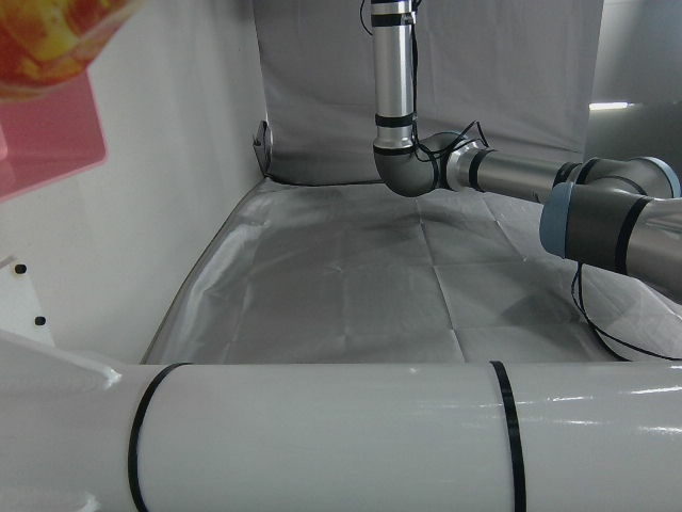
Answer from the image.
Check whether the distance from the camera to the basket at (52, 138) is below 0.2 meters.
no
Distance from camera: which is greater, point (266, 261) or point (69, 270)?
point (266, 261)
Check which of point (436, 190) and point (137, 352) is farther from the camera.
point (436, 190)
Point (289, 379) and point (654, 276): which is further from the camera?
point (654, 276)
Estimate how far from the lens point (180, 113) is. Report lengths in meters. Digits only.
0.882
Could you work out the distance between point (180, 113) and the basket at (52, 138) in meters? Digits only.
0.431
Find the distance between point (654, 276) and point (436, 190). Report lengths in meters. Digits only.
0.725
